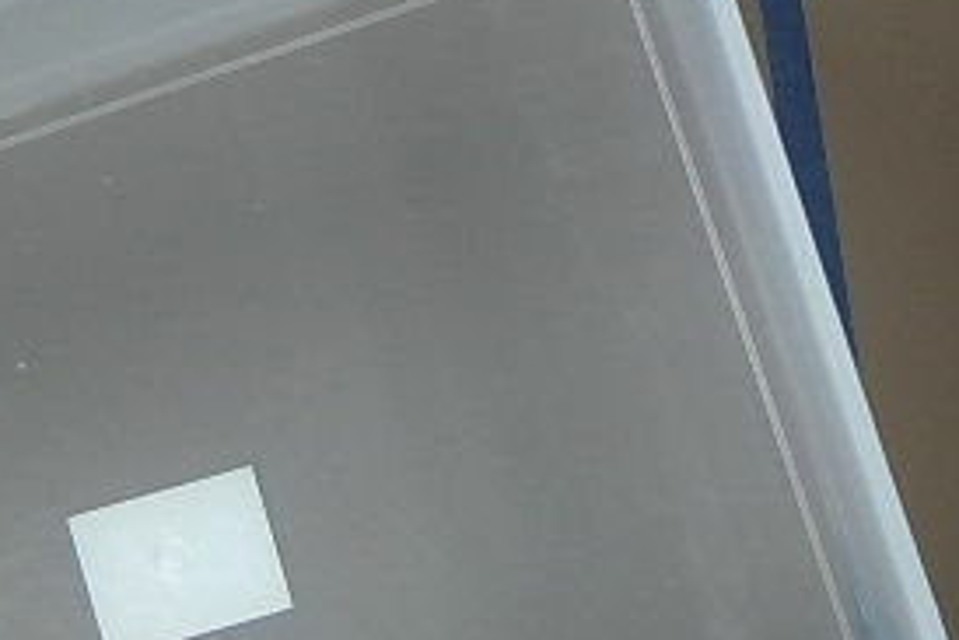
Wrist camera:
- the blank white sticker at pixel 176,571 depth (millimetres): 379
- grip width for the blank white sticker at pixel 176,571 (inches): 1.8
